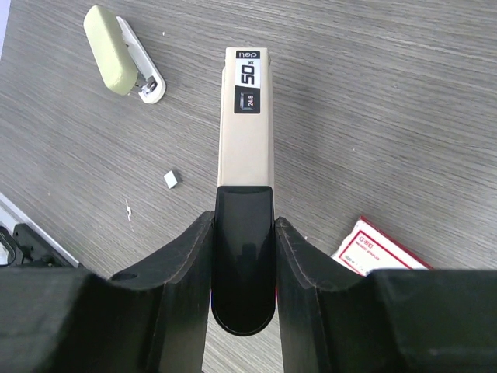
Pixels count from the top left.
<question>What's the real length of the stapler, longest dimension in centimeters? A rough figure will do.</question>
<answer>14</answer>
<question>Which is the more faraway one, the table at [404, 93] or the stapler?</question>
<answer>table</answer>
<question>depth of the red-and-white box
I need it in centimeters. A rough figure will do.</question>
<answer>21</answer>
